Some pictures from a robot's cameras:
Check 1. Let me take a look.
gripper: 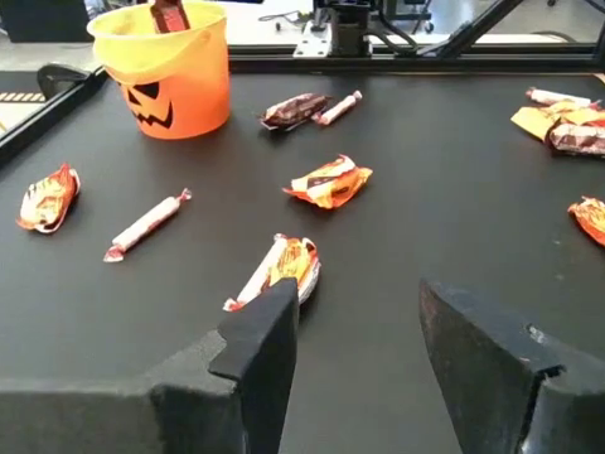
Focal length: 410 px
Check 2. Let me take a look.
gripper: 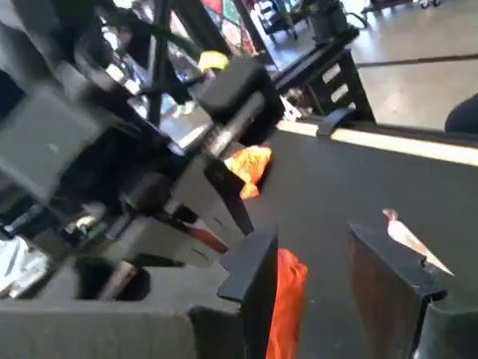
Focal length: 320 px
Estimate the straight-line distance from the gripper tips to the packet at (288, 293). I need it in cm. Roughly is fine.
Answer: 4 centimetres.
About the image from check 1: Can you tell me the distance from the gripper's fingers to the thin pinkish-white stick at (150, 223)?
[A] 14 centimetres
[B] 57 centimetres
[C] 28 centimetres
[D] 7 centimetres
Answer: C
